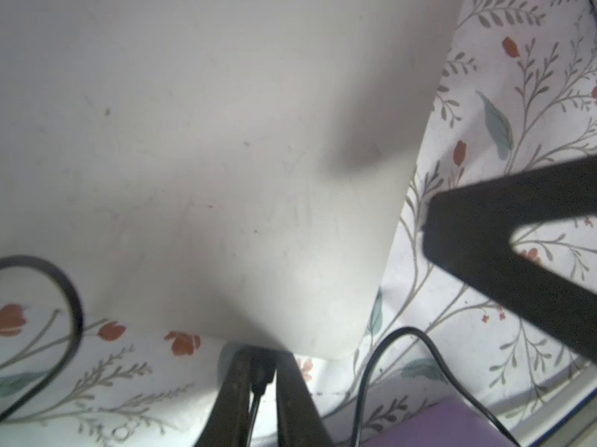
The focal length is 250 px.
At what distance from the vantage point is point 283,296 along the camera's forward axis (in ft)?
0.27

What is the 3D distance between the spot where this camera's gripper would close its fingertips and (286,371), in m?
0.02

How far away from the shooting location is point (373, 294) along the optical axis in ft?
0.31

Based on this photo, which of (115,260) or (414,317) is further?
(414,317)

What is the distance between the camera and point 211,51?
0.07 m

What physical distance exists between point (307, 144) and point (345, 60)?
0.03 m

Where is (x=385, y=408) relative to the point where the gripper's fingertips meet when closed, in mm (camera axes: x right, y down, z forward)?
(46, 21, 13)

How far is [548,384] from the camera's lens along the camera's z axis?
0.14 m

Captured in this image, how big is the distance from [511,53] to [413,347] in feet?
0.38

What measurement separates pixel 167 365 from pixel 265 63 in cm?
9.7

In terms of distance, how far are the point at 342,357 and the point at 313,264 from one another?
35 mm

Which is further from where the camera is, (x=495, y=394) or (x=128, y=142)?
(x=495, y=394)

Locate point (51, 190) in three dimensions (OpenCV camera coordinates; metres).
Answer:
(-0.065, -0.008, 0.059)

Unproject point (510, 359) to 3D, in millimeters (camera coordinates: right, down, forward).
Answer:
(96, 58, 128)

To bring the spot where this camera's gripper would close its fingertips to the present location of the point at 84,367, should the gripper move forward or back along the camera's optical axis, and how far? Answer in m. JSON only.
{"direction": "back", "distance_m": 0.024}

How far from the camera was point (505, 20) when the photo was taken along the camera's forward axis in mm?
107

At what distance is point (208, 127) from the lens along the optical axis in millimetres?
71

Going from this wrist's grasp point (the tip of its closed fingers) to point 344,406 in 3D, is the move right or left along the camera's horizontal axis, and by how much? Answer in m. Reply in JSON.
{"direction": "right", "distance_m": 0.022}

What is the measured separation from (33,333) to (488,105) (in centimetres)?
17.7

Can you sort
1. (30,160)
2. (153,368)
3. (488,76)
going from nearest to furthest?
(30,160) < (153,368) < (488,76)

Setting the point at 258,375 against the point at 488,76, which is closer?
the point at 258,375

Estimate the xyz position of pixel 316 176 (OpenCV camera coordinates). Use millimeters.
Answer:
(5, -14, 81)

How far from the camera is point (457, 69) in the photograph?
0.10 meters

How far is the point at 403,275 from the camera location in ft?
0.34

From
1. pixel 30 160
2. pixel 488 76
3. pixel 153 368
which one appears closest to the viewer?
pixel 30 160

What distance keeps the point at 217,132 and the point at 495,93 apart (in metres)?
0.11

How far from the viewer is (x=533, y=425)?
5.32 inches
